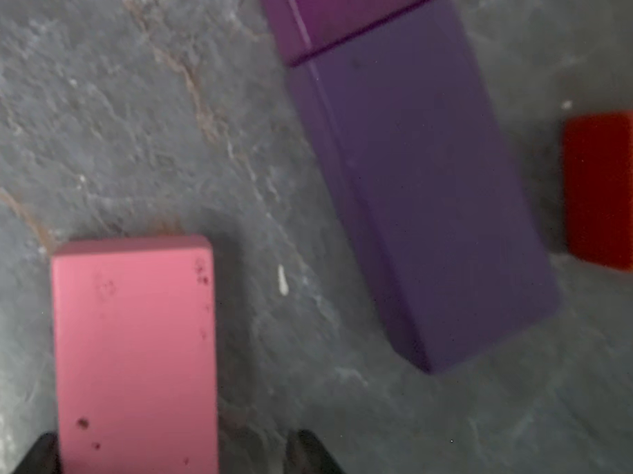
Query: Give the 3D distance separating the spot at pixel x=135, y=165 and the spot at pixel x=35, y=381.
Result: 0.047m
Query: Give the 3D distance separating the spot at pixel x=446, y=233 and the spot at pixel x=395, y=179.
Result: 0.014m
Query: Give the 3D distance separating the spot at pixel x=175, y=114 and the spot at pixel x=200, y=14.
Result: 0.019m
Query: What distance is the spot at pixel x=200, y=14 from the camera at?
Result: 0.088m
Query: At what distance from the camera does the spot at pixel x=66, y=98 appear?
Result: 0.081m
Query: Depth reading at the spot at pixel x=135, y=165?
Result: 0.087m
